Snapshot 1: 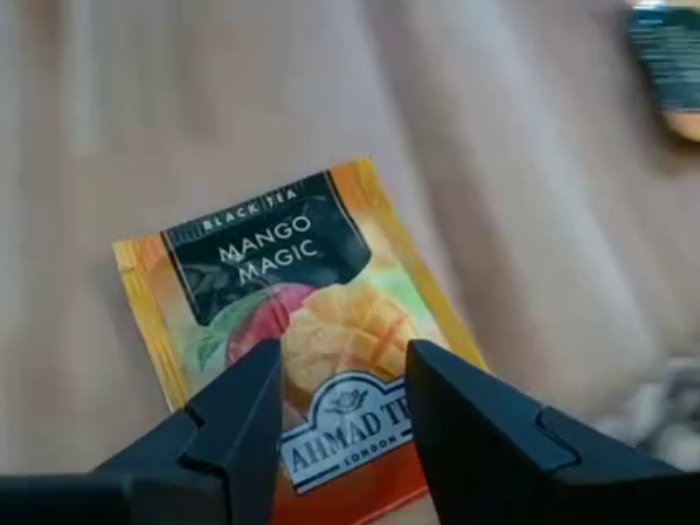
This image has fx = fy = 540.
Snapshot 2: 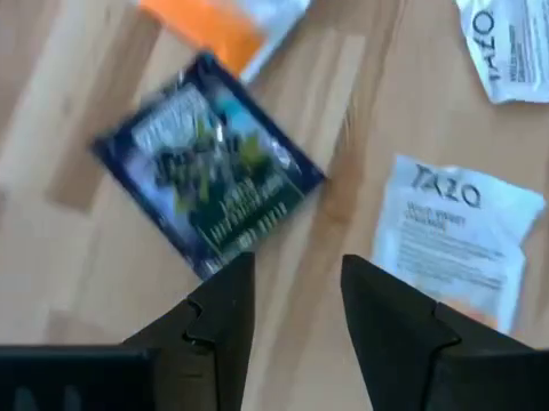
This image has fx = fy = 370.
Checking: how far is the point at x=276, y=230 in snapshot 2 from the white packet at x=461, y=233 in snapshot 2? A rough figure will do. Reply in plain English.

In the real scene, the point at x=276, y=230 in snapshot 2 and the white packet at x=461, y=233 in snapshot 2 are separated by 8 centimetres, point to point.

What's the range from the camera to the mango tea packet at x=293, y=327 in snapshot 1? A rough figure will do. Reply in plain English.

Seen from the camera, the mango tea packet at x=293, y=327 in snapshot 1 lies at a depth of 12 centimetres.

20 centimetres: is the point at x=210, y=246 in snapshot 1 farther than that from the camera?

No.

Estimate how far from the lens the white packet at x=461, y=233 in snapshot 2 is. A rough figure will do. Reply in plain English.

The white packet at x=461, y=233 in snapshot 2 lies at roughly 15 centimetres from the camera.

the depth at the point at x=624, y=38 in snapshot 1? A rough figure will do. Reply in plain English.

The image puts the point at x=624, y=38 in snapshot 1 at a depth of 17 centimetres.

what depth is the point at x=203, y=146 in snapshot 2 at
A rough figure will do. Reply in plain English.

In camera coordinates, the point at x=203, y=146 in snapshot 2 has a depth of 15 centimetres.

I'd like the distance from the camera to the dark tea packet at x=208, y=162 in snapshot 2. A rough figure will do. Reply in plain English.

From where the picture was taken, the dark tea packet at x=208, y=162 in snapshot 2 is about 15 centimetres away.

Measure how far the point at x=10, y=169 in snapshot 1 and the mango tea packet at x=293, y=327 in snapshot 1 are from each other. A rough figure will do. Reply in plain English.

The distance of the point at x=10, y=169 in snapshot 1 from the mango tea packet at x=293, y=327 in snapshot 1 is about 8 centimetres.

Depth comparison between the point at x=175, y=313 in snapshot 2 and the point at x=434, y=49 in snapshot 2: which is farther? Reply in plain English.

Between the point at x=175, y=313 in snapshot 2 and the point at x=434, y=49 in snapshot 2, the object deeper in the scene is the point at x=434, y=49 in snapshot 2.

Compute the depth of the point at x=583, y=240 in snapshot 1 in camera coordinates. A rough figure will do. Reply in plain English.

Seen from the camera, the point at x=583, y=240 in snapshot 1 lies at a depth of 14 centimetres.

